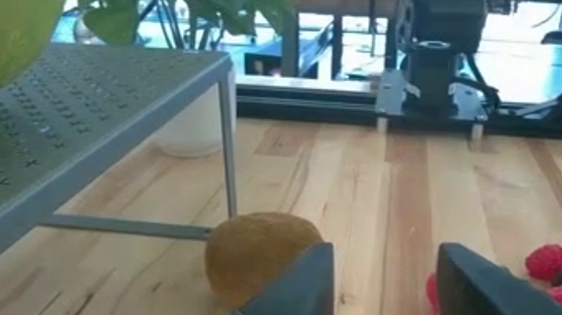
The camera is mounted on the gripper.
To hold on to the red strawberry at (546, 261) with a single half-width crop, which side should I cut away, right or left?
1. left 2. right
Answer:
1
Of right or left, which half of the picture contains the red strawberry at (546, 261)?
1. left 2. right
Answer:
2
